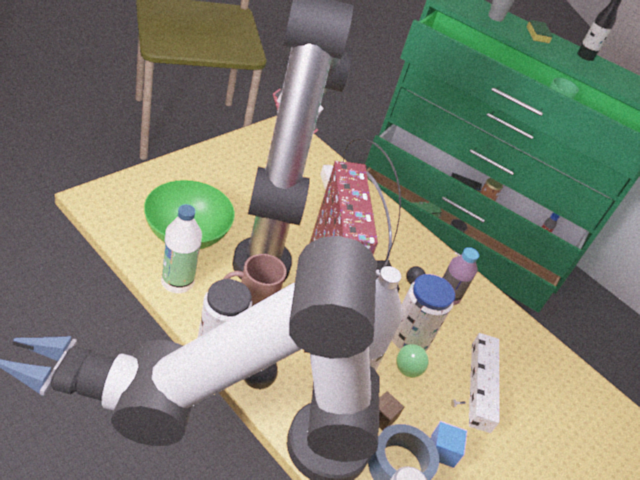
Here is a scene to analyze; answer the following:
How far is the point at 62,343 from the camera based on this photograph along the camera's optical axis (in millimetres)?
1066

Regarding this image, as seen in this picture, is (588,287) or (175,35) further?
(588,287)

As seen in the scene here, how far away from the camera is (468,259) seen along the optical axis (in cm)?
137.9

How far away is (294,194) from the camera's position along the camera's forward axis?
1.233 m

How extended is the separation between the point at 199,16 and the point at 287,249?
1.525 m

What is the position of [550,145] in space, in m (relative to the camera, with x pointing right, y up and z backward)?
(0.778, 0.319, -2.356)

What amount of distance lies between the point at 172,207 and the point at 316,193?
13.43 inches

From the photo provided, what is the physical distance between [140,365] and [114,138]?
1.875m

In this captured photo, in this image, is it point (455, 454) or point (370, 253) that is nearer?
point (370, 253)

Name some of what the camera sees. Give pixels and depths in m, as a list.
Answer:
- bowl (196, 194): 1.458 m

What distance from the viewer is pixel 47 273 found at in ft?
7.232

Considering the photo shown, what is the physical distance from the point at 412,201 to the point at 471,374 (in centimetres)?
156.7

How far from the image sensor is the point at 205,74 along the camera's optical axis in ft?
10.420

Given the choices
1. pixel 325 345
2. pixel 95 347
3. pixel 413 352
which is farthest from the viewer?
pixel 95 347

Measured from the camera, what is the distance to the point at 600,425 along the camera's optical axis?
132.3 centimetres

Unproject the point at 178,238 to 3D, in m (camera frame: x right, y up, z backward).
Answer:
(-0.248, 0.003, -1.222)

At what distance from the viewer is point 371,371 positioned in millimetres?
1089

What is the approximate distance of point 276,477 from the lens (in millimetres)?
1902
